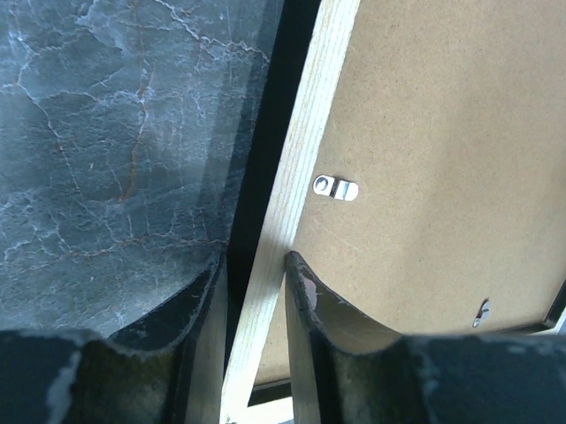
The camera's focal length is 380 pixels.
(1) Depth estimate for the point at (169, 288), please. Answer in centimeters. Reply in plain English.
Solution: From where the picture was taken, the point at (169, 288) is about 14.3 cm away.
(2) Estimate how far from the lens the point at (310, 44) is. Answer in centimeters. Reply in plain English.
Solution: Seen from the camera, the point at (310, 44) lies at a depth of 12.2 cm.
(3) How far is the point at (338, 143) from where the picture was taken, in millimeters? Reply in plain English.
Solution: Along the camera's viewing axis, the point at (338, 143) is 151 mm out.
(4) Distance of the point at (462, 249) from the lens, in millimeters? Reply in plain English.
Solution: The point at (462, 249) has a depth from the camera of 230 mm.
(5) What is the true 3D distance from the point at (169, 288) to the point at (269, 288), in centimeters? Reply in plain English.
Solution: A straight line from the point at (169, 288) to the point at (269, 288) would be 3.8 cm long.
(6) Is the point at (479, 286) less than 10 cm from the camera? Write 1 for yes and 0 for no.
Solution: 0
